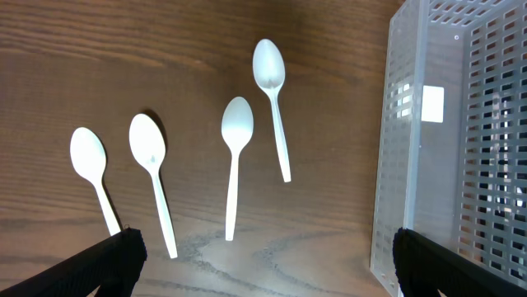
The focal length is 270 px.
| the white plastic spoon at 146,143 distance from viewpoint (inches) | 12.0 |
| the white utensil handle at 163,210 approach depth from the jaw tips (inches) | 6.9 |
| L/R of the white plastic spoon at 146,143 w.r.t. gripper | left |
| the white utensil handle at 163,210 left/right from fingers (inches) | 4.6 left |
